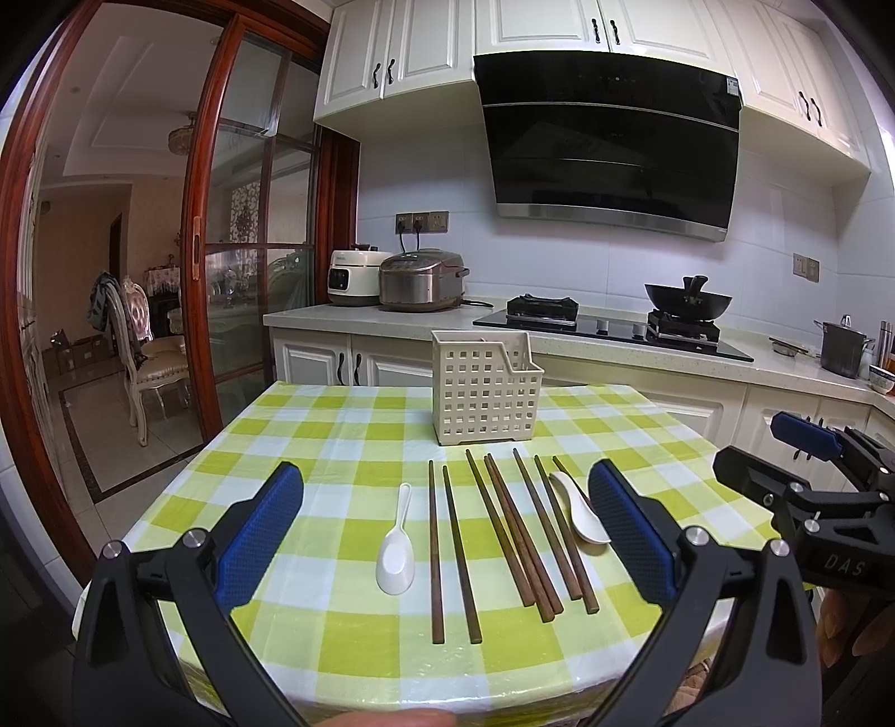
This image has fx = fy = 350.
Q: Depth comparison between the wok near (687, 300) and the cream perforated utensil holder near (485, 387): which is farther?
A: the wok
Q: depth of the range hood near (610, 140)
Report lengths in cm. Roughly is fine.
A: The range hood near (610, 140) sits about 86 cm away.
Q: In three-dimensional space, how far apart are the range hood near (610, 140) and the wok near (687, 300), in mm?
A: approx 583 mm
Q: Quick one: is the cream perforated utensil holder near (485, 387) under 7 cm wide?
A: no
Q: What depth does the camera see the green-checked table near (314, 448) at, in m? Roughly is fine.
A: It's roughly 0.45 m from the lens.
